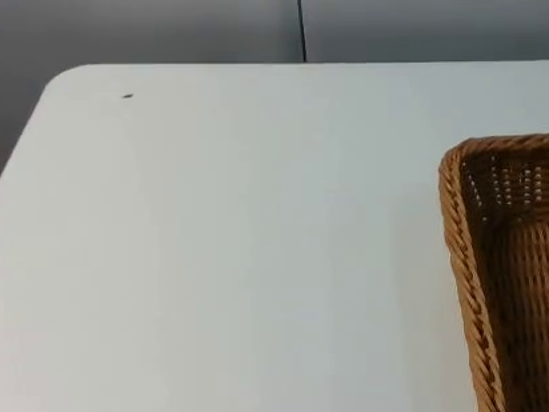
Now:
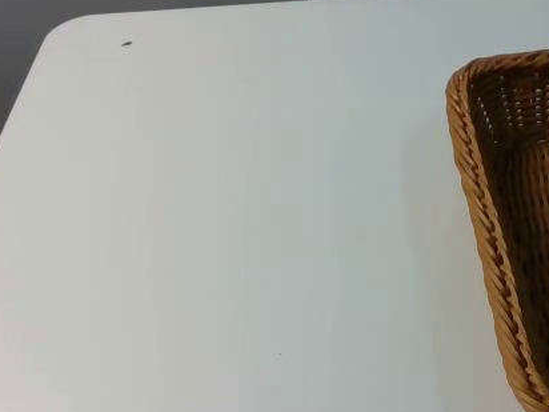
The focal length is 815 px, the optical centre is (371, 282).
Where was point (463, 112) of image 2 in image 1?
[454, 191]
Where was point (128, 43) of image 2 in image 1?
[129, 95]
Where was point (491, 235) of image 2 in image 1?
[477, 317]
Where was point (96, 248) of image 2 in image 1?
[86, 304]
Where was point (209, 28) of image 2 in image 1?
[210, 87]
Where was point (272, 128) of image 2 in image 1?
[267, 191]
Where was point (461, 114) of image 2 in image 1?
[453, 192]
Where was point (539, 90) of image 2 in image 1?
[528, 171]
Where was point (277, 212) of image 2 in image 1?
[268, 277]
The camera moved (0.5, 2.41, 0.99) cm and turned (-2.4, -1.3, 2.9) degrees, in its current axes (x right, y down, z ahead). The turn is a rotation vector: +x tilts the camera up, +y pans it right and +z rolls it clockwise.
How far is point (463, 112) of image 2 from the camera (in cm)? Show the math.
In image 1: (454, 191)
Lens distortion: small
Corrected for the turn = (454, 191) rotated by (2.4, 1.3, -2.9) degrees = (468, 151)
Parallax in y = 151 - 112 = 39 px
Pixels from centre = 151 - 282 = -131 px
Depth = (focal length * move down - pixels from centre * move ahead) / parallax = (815 * 2.41 - (-131) * 0.99) / 39 = (1964.15 - (-129.69)) / 39 = 2093.84 / 39 = 53.7 cm
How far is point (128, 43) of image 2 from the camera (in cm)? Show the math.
In image 1: (129, 95)
Lens distortion: small
Corrected for the turn = (129, 95) rotated by (2.4, 1.3, -2.9) degrees = (137, 72)
Parallax in y = 72 - 43 = 29 px
Pixels from centre = 72 - 282 = -210 px
Depth = (focal length * move down - pixels from centre * move ahead) / parallax = (815 * 2.41 - (-210) * 0.99) / 29 = (1964.15 - (-207.9)) / 29 = 2172.05 / 29 = 74.9 cm
